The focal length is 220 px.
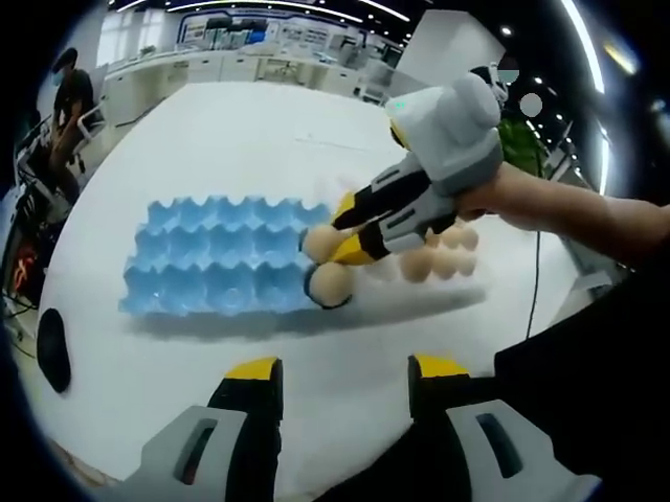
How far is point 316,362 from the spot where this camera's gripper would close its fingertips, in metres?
0.094

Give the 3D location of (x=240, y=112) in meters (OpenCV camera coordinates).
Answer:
(-0.277, -0.388, 0.468)

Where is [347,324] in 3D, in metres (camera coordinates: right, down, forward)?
(0.005, 0.076, 0.232)

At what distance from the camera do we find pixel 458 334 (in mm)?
271

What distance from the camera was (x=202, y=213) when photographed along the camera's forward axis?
0.222 meters

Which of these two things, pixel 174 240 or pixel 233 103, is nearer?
pixel 174 240

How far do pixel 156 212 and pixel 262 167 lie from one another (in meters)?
0.199

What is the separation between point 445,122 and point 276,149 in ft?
1.223

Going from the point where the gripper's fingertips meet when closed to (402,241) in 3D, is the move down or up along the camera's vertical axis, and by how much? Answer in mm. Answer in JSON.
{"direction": "up", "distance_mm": 61}

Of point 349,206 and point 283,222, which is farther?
point 283,222

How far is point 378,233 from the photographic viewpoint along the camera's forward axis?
0.608ft

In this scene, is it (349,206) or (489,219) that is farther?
(489,219)

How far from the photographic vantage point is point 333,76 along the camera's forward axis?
202.4cm

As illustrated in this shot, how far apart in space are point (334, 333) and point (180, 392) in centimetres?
17.1

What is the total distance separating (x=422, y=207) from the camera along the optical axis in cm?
16.1

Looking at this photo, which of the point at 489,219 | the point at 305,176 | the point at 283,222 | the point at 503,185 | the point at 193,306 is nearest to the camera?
the point at 503,185

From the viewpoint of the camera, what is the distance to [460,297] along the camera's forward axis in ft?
1.033

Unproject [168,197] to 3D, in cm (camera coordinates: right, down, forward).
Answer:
(-25.6, -8.5, 24.5)

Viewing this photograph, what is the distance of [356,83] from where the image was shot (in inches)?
83.22

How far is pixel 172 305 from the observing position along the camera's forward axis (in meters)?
0.151

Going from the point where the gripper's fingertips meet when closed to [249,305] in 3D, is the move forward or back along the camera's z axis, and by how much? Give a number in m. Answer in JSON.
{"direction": "forward", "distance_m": 0.054}

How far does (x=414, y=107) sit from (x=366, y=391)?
0.246 meters

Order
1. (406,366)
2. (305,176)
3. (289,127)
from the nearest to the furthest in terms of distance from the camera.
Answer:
(406,366), (305,176), (289,127)

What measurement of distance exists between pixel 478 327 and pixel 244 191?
41.8 centimetres

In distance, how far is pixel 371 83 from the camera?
2.177 meters

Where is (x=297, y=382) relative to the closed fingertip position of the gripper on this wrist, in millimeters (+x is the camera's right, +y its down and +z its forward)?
(-39, 68, 55)

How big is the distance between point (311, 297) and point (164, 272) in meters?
0.147
